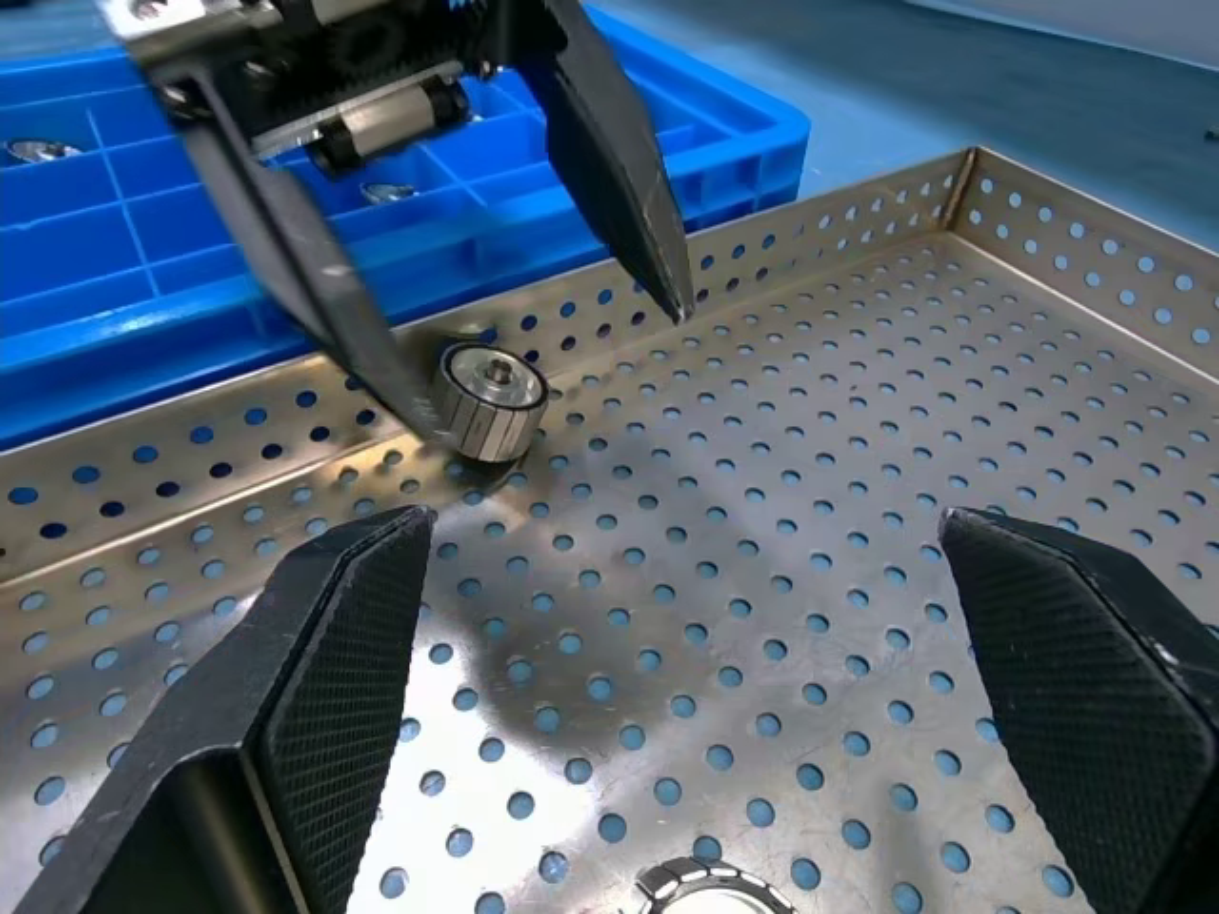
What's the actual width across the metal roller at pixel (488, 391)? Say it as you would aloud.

Three centimetres.

